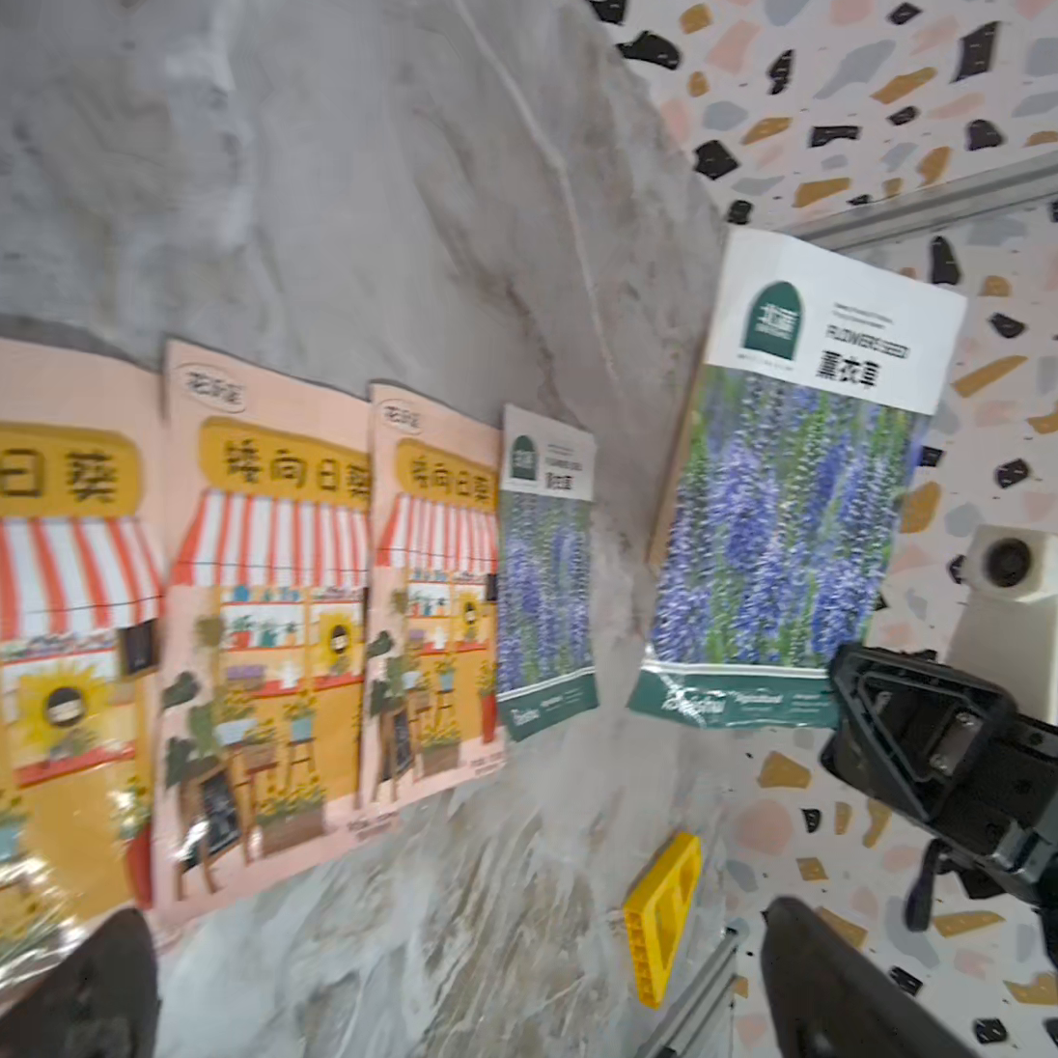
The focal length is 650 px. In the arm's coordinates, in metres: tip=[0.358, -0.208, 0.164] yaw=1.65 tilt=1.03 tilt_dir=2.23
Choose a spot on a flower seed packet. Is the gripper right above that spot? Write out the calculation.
Flower seed packet: pixel (819, 382)
Going straight down, the gripper lands at: (38, 773)
Offset right in the image ≈ 0.217 m
Offset up in the image ≈ 0.123 m
Image right, in the arm's axes = (cos(yaw), sin(yaw)) = (cos(1.65), sin(1.65)) = (-0.079, 0.997)
Image up, in the arm's axes = (-sin(yaw), cos(yaw)) = (-0.997, -0.079)
Move = offset right × image right + offset up × image up = 0.217 × (-0.079, 0.997) + 0.123 × (-0.997, -0.079) = (-0.140, 0.207) m
New position = tip + move = (0.358, -0.208) + (-0.140, 0.207) = (0.218, -0.001) m
Distance to move = √((-0.140)² + 0.207²) = 0.250 m
Lined up (within 0.02 m)? 0.250 ≥ 0.02, so no
